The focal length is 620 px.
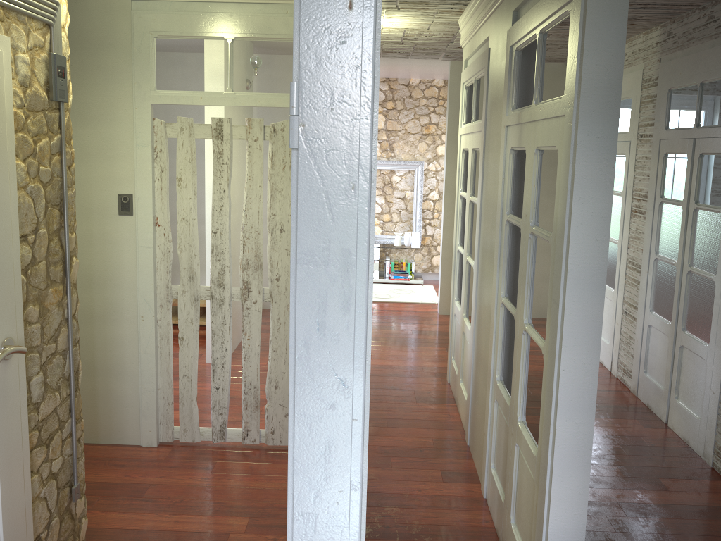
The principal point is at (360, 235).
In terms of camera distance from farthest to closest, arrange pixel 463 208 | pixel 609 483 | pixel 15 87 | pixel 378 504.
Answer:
1. pixel 463 208
2. pixel 609 483
3. pixel 378 504
4. pixel 15 87

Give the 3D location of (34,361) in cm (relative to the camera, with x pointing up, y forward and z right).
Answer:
(-48, 238, -124)

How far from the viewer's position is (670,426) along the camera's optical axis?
178 inches

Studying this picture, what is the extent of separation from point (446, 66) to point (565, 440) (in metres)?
6.20

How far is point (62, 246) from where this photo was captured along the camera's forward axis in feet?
8.48

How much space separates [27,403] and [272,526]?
1.47m

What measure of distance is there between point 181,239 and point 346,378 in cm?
310

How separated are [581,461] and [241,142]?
4.56 meters

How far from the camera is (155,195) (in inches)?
152

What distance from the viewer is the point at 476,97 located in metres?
4.45

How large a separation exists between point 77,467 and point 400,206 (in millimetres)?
7058

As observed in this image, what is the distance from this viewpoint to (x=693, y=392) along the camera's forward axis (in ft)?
13.9

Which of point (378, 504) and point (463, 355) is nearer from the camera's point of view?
point (378, 504)

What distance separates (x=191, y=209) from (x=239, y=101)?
28.7 inches

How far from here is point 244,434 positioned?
13.3 ft

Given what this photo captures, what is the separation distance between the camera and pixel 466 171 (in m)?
5.08

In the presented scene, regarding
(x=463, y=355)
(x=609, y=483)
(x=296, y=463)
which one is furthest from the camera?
(x=463, y=355)

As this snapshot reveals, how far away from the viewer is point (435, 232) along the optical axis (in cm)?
944

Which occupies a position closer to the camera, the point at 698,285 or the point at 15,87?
the point at 15,87

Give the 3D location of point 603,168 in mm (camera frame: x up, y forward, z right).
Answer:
(231, 2126, 827)

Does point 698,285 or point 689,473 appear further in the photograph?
point 698,285

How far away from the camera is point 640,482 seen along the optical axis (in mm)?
3765

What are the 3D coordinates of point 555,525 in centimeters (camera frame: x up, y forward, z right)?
(-107, 231, 72)
